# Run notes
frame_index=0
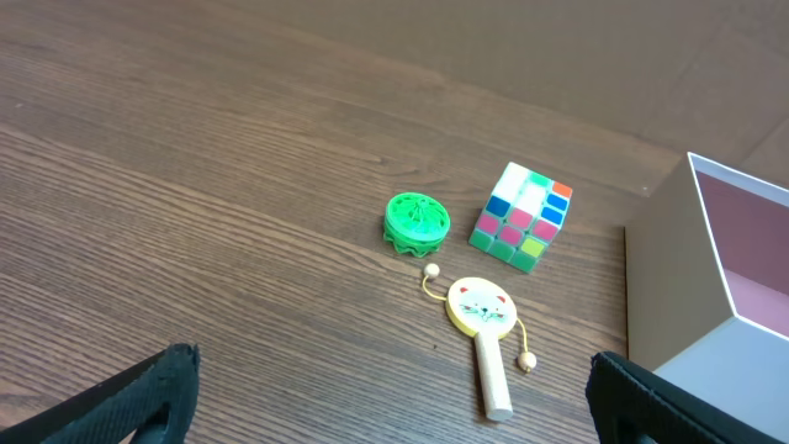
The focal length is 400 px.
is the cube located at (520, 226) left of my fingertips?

no

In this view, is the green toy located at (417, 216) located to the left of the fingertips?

no

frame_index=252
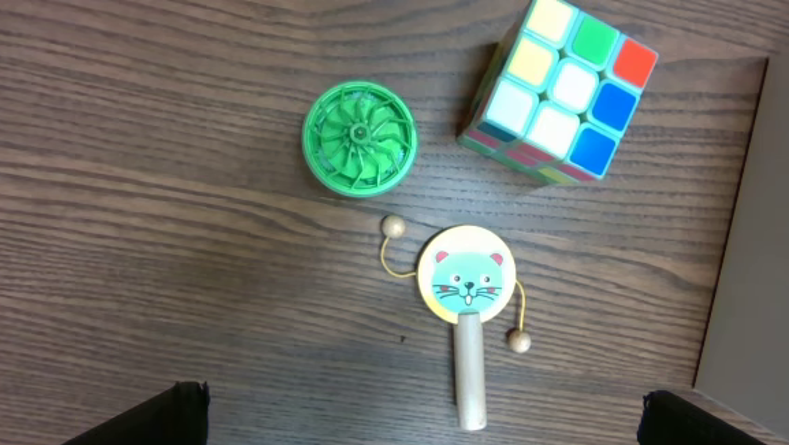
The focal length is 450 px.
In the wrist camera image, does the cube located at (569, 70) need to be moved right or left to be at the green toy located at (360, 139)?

left

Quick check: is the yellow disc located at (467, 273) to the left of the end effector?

no

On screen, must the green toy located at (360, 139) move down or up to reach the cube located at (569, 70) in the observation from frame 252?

up

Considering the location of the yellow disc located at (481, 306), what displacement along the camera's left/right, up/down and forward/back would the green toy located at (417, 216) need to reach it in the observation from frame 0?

0.043m to the right, 0.063m down, 0.033m back

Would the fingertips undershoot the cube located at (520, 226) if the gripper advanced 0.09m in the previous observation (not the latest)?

yes

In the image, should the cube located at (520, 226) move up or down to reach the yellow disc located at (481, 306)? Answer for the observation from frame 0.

down

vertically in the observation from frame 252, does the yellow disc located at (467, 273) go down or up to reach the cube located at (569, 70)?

up

